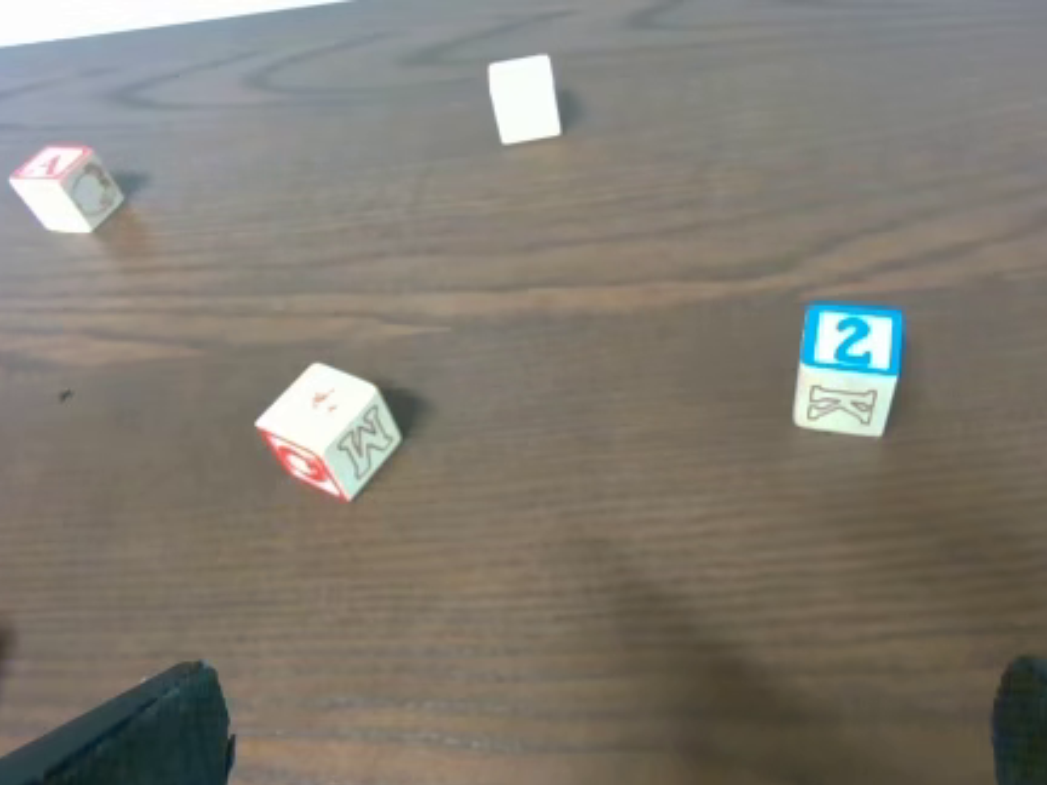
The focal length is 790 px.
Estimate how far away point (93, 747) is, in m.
0.074
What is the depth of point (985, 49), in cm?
40.6
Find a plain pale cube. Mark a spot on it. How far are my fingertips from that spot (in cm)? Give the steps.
Where the fingertips would meet: pixel (596, 721), depth ≈ 9.5 cm
Plain pale cube: pixel (522, 88), depth ≈ 38.6 cm
Ahead = object depth - fingertip depth = 38.6 - 9.5 = 29.1 cm
Right of the fingertips ≈ -3.7 cm
Down from the fingertips ≈ -20.4 cm
Straight-line distance = sqrt(ahead^2 + right^2 + down^2) = sqrt(29.1^2 + (-3.7)^2 + (-20.4)^2) = 35.7 cm
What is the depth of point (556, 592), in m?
0.238
